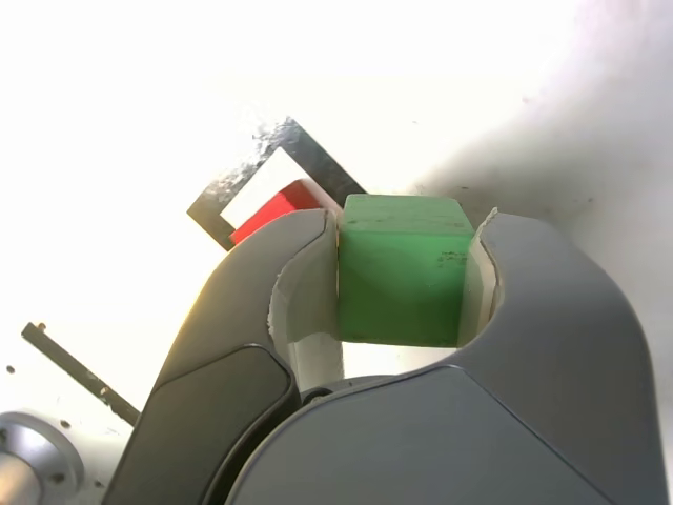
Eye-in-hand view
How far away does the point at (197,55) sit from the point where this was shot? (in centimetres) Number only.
23.9
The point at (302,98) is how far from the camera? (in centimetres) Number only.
23.7
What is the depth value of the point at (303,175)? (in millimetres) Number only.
252
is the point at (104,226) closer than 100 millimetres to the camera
no
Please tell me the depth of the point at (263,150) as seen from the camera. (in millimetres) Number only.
251
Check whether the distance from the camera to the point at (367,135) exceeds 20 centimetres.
yes
